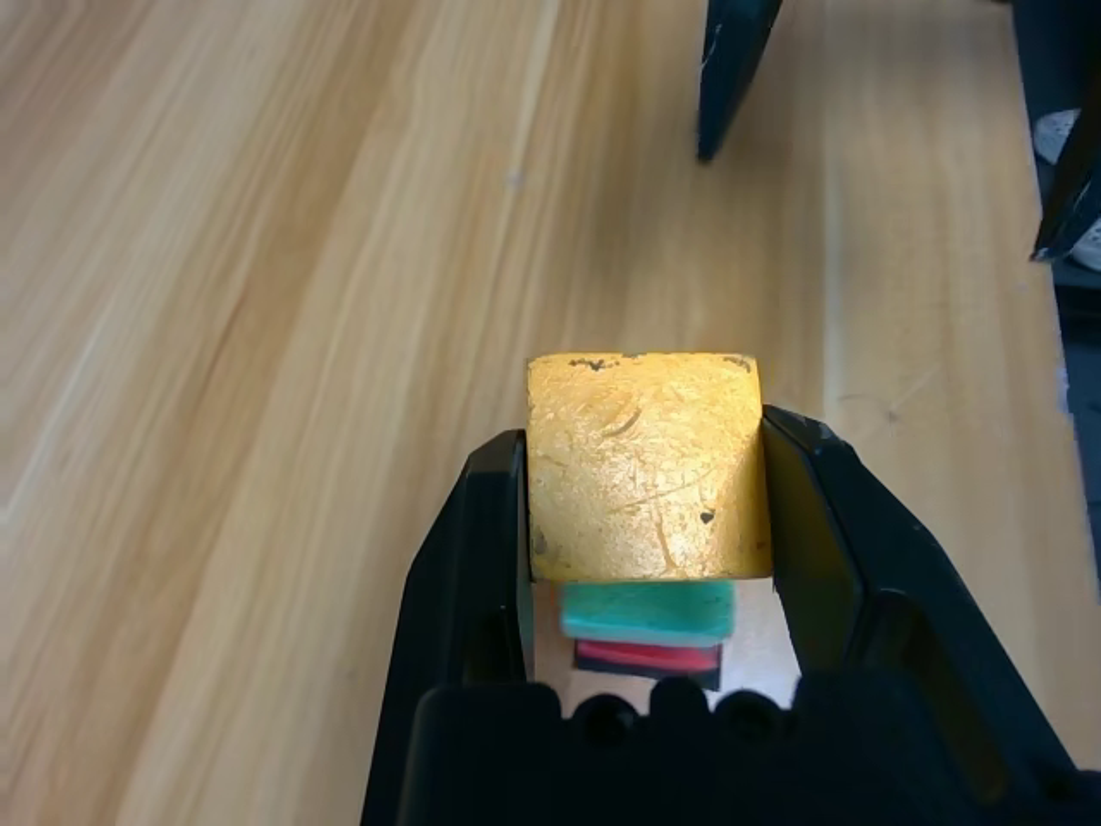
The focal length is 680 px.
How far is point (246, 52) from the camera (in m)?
0.36
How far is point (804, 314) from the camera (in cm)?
27.7
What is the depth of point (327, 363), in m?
0.28
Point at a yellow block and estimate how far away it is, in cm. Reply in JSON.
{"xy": [644, 443], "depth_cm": 11.0}
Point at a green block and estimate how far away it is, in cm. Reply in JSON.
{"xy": [690, 615], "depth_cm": 15.7}
